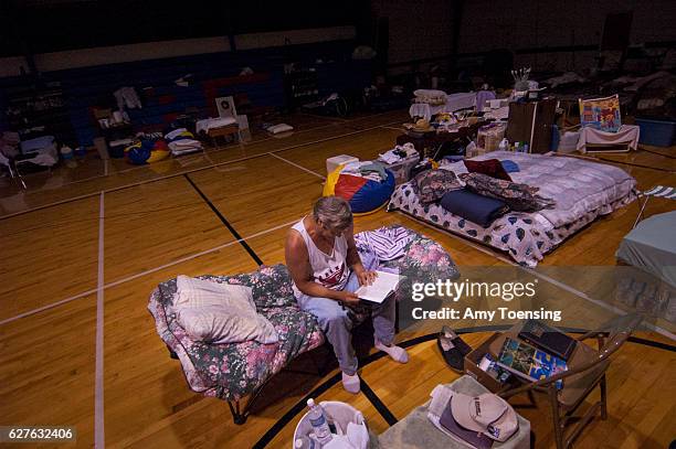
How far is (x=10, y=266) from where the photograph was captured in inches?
180

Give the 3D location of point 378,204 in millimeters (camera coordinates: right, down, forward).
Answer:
(528, -260, 4902)

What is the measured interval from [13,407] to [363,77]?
13.2 meters

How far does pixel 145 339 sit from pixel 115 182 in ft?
17.7

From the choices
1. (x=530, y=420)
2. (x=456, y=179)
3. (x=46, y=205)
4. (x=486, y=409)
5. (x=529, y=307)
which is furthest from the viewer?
(x=46, y=205)

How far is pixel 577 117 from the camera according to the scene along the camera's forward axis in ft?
27.6

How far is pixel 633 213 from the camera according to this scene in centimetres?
420

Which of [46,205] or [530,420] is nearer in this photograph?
[530,420]

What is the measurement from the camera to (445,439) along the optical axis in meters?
1.79

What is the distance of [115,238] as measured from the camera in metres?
4.99

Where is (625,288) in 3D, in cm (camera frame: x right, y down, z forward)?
(225, 50, 293)

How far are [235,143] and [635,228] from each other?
333 inches

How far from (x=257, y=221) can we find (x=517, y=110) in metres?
4.28

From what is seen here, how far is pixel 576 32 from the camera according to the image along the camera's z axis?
11703 millimetres

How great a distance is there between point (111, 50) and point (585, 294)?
1163 cm

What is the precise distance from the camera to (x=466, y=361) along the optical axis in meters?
2.28

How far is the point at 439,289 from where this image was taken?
306 centimetres

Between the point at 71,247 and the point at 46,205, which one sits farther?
the point at 46,205

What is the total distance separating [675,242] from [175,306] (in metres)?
3.38

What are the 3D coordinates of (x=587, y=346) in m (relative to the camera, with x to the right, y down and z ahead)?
(1.42, 0.70, 2.14)

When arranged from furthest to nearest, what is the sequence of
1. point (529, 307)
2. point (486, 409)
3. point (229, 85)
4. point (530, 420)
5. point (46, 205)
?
point (229, 85)
point (46, 205)
point (529, 307)
point (530, 420)
point (486, 409)

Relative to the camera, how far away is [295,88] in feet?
40.5

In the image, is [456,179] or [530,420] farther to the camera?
[456,179]
